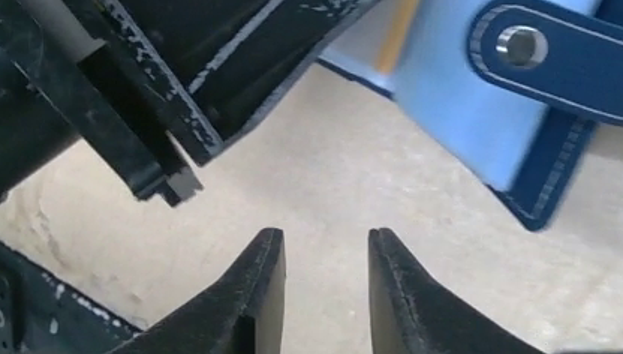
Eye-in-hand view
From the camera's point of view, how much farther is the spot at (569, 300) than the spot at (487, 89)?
3.4 cm
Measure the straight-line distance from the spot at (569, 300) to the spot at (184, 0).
16.0 cm
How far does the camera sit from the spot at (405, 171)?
24.8 cm
